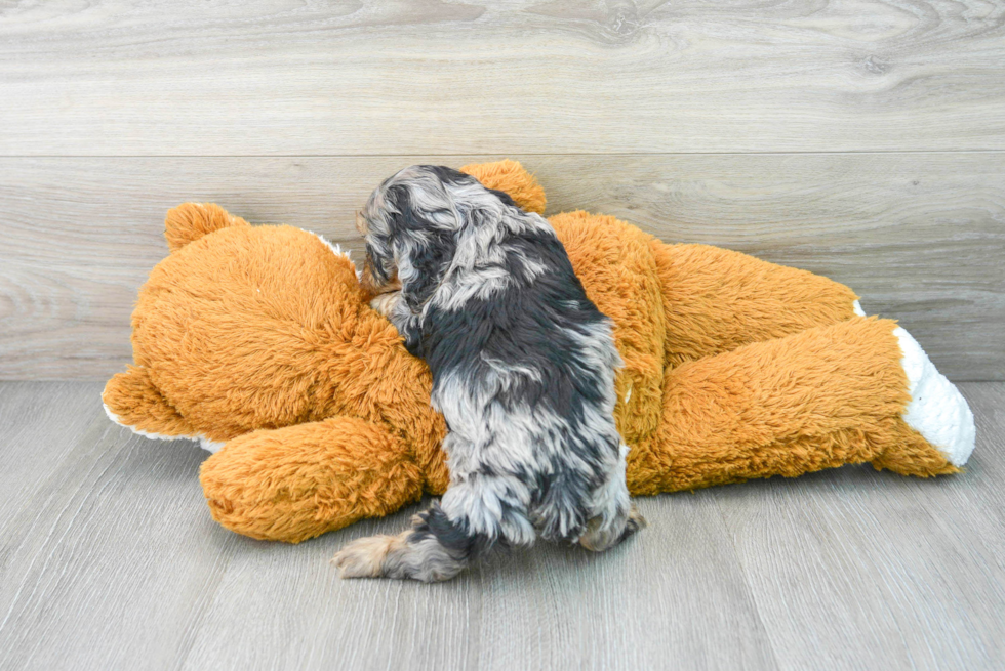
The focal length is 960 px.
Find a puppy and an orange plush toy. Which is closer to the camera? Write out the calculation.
Puppy: pixel (496, 375), depth ~ 69.2 cm
Orange plush toy: pixel (374, 420), depth ~ 76.6 cm
Compare the depths: 69.2 < 76.6
Closer: puppy
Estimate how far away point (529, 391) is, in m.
0.685
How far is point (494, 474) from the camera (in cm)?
67.5
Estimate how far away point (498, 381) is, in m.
0.690
